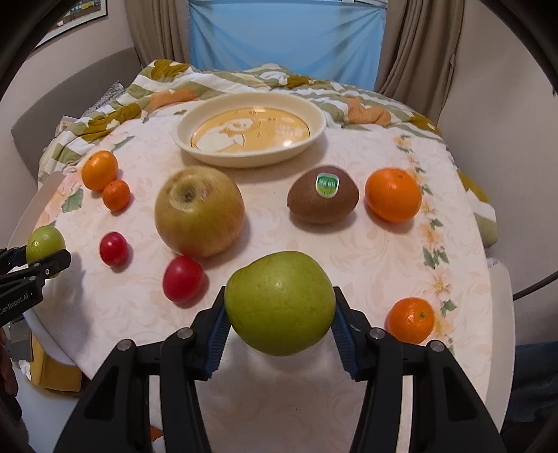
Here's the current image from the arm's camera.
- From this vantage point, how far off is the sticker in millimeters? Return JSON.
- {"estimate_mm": 165}
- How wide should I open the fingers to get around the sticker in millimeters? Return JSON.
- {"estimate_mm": 18}
